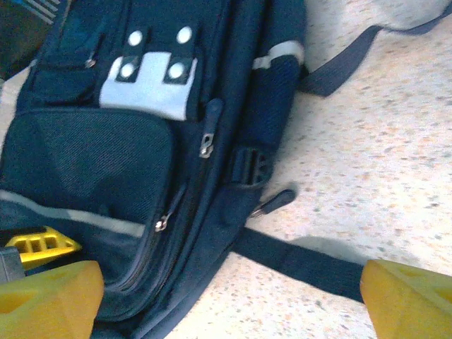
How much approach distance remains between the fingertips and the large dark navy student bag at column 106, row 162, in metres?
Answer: That'd be 0.145 m.
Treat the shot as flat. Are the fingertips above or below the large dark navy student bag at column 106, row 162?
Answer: The fingertips appear below the large dark navy student bag at column 106, row 162 in the shot.
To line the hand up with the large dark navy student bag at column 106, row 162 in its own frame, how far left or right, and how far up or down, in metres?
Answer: Move the gripper 0.105 m to the left and 0.024 m down.
